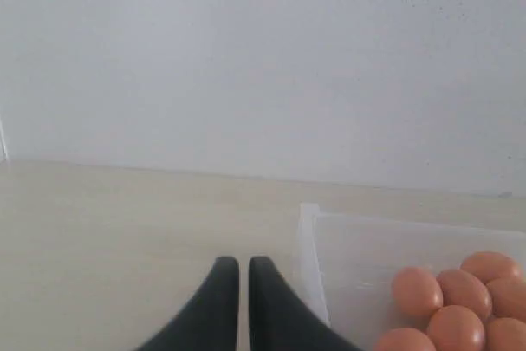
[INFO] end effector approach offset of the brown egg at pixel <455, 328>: 17.4 cm
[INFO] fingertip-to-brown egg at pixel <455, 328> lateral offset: Right 16.0 cm
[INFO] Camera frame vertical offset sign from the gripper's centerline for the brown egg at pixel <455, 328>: Down
